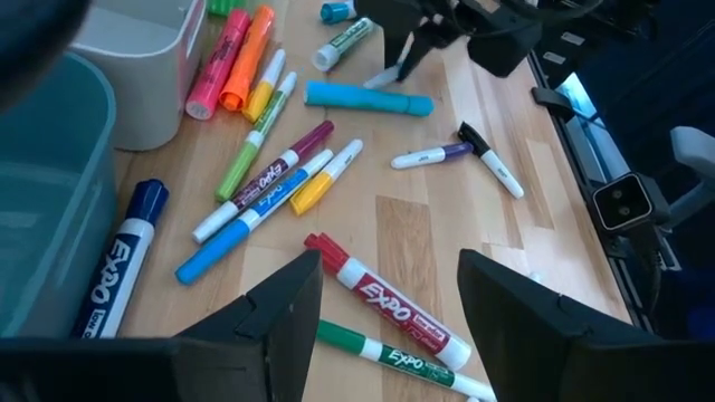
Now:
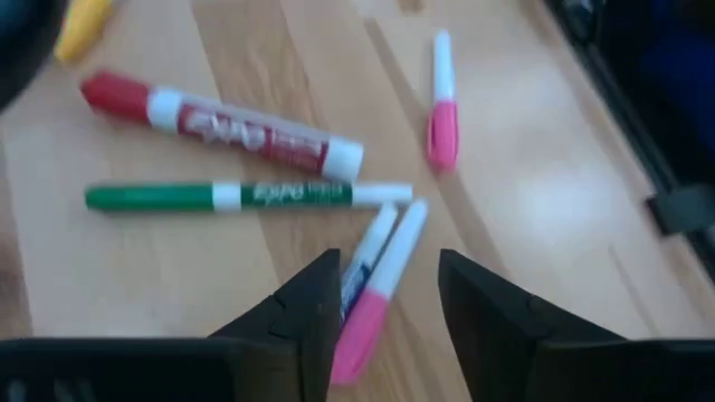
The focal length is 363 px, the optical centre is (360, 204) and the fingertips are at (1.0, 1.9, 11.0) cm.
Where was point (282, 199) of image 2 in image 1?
[406, 364]
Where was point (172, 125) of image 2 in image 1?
[351, 284]
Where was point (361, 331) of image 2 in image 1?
out of view
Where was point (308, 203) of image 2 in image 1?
[422, 374]
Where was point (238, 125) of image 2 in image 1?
[395, 301]
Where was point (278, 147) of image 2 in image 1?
[415, 326]
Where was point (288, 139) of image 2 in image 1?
[424, 323]
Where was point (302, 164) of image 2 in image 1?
[425, 343]
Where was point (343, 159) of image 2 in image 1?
[456, 352]
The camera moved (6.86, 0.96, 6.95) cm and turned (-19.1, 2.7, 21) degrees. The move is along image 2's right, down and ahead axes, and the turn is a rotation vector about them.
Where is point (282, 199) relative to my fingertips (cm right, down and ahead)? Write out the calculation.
In image 1: (406, 364)
Lens distortion: small
Corrected for the turn = (406, 364) rotated by (19.1, -2.7, -21) degrees = (415, 214)
Parallax in x = 415 − 282 = 133 px
Pixels from centre = 415 − 360 = 55 px
Depth = (focal length × move right − pixels from centre × move ahead) / parallax = (363 × 6.86 − 55 × 6.95) / 133 = (2490.18 − 382.25) / 133 = 2107.93 / 133 = 15.8 cm
Right of the camera = (x − centre x) × depth / focal length = (282 − 360) × 15.8 / 363 = -3.4 cm
Down from the camera = (y − centre y) × depth / focal length = (199 − 204) × 15.8 / 363 = -0.2 cm
Offset = (right, down, depth) − fingertips = (-3.4, -0.2, 15.8) − (1.0, 1.9, 11.0) = (-4.4, -2.1, 4.8) cm
If I closed now, would that point be between the fingertips? no
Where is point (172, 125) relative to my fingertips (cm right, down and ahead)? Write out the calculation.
In image 1: (351, 284)
Lens distortion: small
Corrected for the turn = (351, 284) rotated by (19.1, -2.7, -21) degrees = (341, 165)
Parallax in x = 341 − 172 = 169 px
Pixels from centre = 341 − 360 = -19 px
Depth = (focal length × move right − pixels from centre × move ahead) / parallax = (363 × 6.86 − (-19) × 6.95) / 169 = (2490.18 − (-132.05)) / 169 = 2622.23 / 169 = 15.5 cm
Right of the camera = (x − centre x) × depth / focal length = (172 − 360) × 15.5 / 363 = -8.0 cm
Down from the camera = (y − centre y) × depth / focal length = (125 − 204) × 15.5 / 363 = -3.4 cm
Offset = (right, down, depth) − fingertips = (-8.0, -3.4, 15.5) − (1.0, 1.9, 11.0) = (-9.0, -5.3, 4.5) cm
If I closed now, would that point be between the fingertips? no
